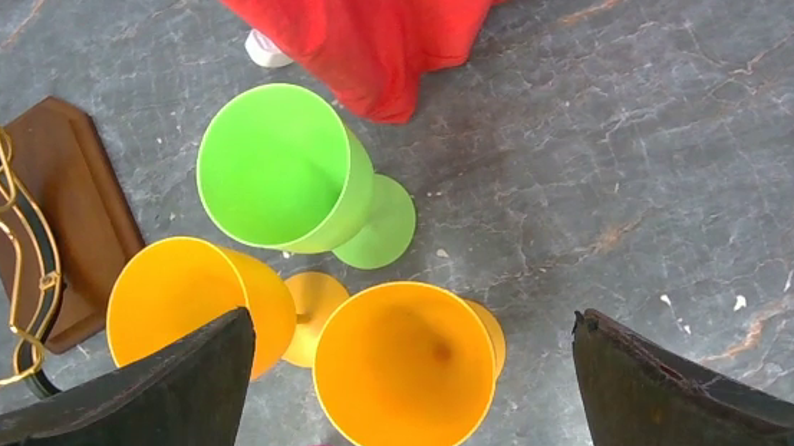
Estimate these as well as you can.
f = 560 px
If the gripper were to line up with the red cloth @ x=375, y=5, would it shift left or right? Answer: Left!
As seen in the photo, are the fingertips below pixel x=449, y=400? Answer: No.
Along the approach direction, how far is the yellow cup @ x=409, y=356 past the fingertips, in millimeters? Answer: 91 millimeters more.
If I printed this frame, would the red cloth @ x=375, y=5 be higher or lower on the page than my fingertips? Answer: The red cloth @ x=375, y=5 is higher in the frame.
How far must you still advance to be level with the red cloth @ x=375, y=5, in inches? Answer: Around 9.6 inches to go.
